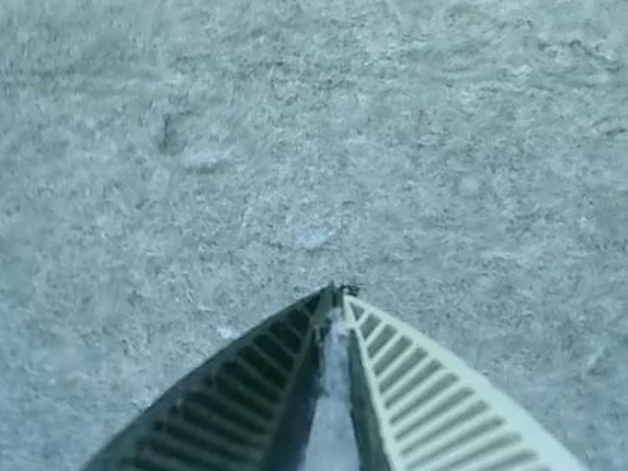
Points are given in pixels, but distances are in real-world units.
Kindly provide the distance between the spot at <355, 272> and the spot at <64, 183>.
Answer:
Close to 108 millimeters.
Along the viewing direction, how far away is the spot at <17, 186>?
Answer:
Roughly 251 millimeters from the viewpoint.
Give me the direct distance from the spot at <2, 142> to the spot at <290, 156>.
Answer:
Estimated: 103 millimeters.
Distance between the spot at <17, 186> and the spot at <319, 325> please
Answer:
Estimated: 167 millimeters.
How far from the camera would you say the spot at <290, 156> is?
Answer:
It's about 233 millimeters away.
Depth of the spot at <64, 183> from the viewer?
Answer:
Around 248 millimeters.
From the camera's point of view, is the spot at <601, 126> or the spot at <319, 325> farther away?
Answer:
I think the spot at <601, 126>.
